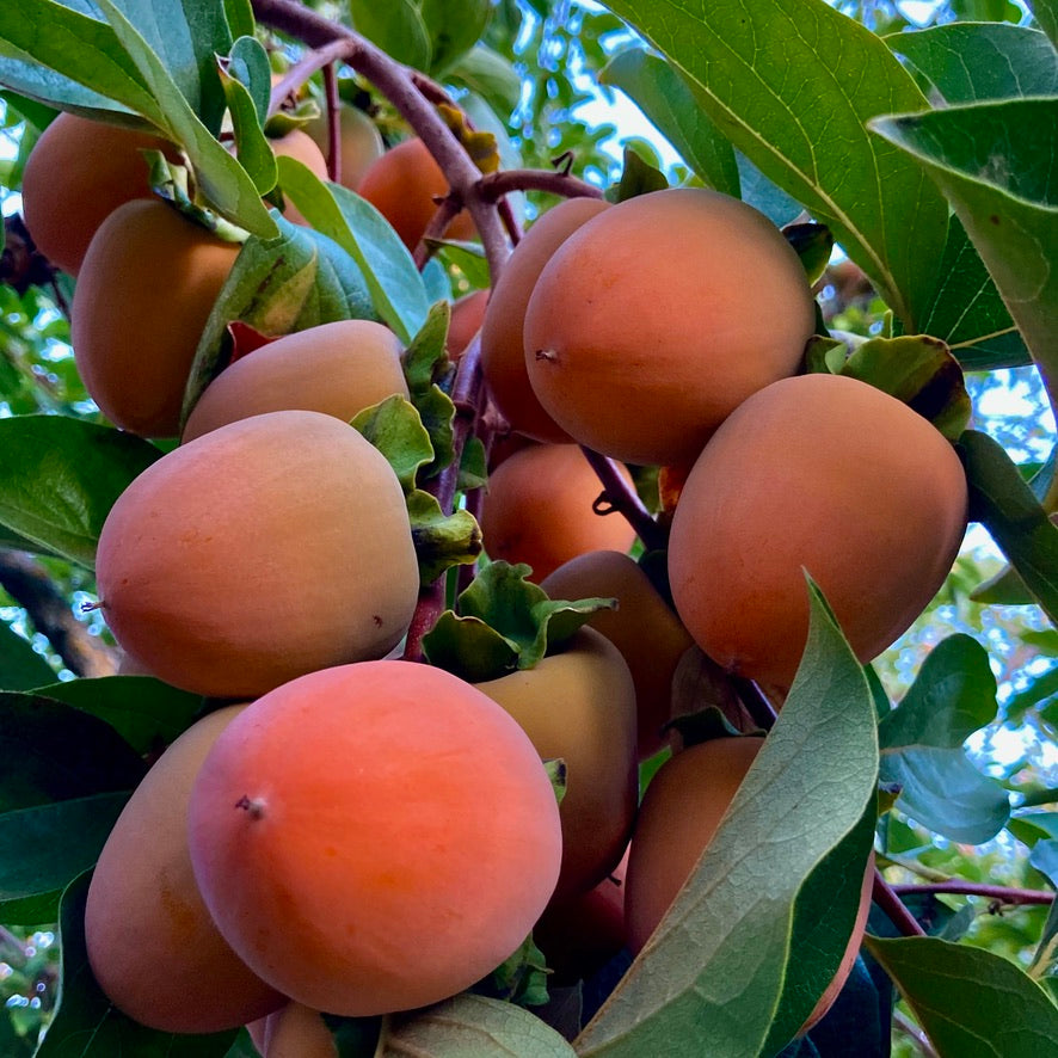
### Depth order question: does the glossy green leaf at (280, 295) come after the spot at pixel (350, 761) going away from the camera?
yes

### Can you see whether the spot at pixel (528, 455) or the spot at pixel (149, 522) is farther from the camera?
the spot at pixel (528, 455)

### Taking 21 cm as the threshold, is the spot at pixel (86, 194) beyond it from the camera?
yes

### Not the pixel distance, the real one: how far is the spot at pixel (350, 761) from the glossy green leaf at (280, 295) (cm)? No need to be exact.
14 cm

